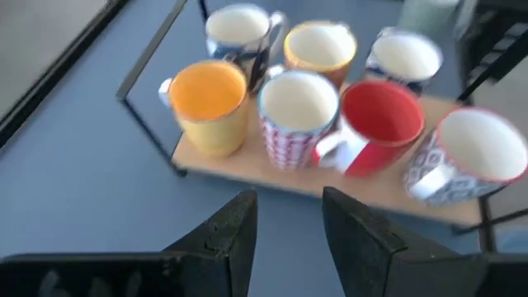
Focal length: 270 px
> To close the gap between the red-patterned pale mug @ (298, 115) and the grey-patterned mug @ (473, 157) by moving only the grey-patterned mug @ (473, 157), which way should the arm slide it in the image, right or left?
left
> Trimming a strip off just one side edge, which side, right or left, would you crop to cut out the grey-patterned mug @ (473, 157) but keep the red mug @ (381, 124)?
right
